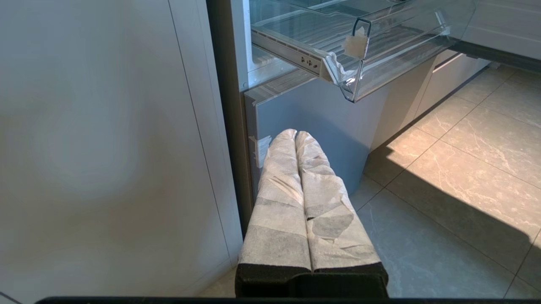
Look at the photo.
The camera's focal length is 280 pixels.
Which of these two is further from the camera: the point at (488, 243), the point at (394, 150)?
The more distant is the point at (394, 150).
How far is the point at (188, 56) from me, looking through this camera?
Roughly 51.8 centimeters from the viewpoint.
How far from the camera would you say the point at (168, 127) is?
Maybe 57.5 centimeters.
